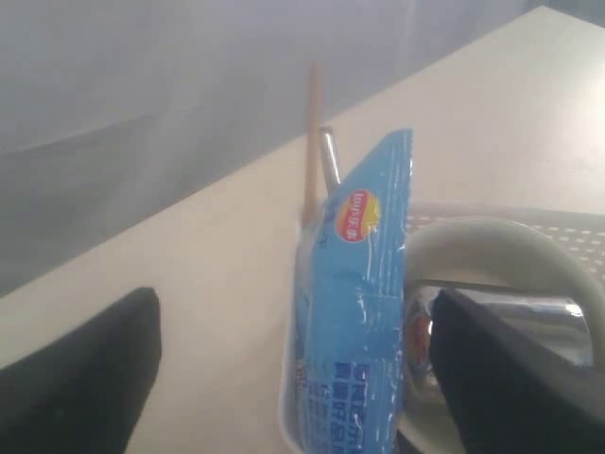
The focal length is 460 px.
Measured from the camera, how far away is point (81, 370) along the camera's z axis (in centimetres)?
7.7

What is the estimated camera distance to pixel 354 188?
0.547 ft

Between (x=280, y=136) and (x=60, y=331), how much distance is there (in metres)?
0.590

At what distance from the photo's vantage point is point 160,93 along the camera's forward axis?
26.61 inches

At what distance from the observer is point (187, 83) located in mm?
691

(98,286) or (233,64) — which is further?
(233,64)

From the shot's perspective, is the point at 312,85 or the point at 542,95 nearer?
the point at 542,95

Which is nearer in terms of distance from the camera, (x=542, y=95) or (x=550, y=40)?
(x=542, y=95)

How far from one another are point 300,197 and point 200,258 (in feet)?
0.353

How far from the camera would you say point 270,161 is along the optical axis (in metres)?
0.459

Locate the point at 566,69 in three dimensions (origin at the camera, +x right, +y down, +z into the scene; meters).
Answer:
(0.337, -0.173, 0.595)

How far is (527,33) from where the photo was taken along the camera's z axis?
26.19 inches

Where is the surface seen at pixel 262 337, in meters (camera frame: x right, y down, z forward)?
(-0.027, 0.091, 0.323)

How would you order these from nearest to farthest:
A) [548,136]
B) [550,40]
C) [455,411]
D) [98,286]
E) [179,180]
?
[455,411], [98,286], [548,136], [550,40], [179,180]

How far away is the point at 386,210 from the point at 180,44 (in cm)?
57.8

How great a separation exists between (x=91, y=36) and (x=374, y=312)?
0.576 meters

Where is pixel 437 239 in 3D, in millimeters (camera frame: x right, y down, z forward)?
(74, 18, 254)

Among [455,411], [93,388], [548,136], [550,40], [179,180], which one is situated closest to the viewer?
[93,388]

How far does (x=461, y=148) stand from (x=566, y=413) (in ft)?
1.442

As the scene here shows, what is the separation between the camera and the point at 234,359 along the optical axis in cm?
31.1

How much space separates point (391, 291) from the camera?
0.465 ft

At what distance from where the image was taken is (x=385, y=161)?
164 mm

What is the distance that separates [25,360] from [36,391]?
0.014 metres
